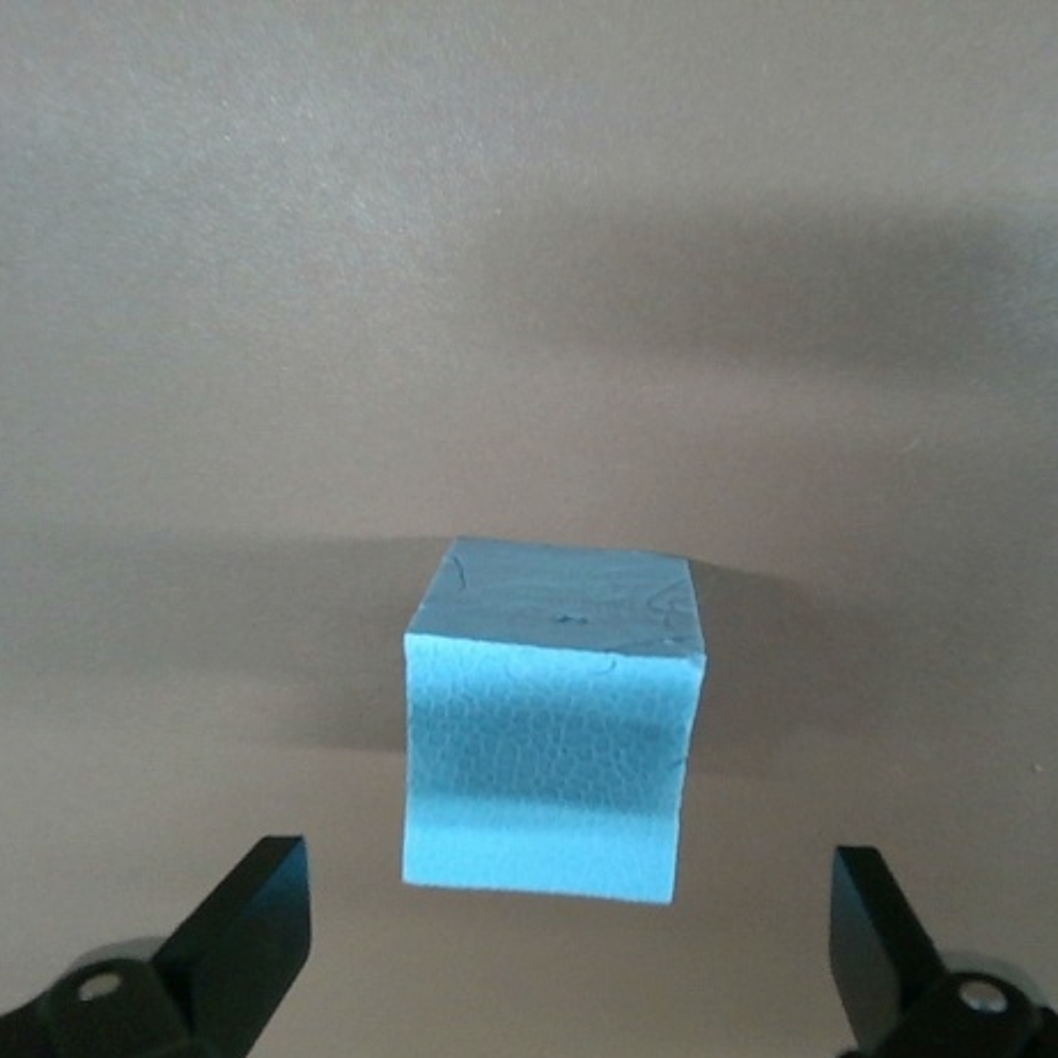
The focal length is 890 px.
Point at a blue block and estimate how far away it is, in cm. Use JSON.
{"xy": [556, 659], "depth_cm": 16.4}
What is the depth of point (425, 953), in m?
0.262
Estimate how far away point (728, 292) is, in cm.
20.0
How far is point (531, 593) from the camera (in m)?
0.187
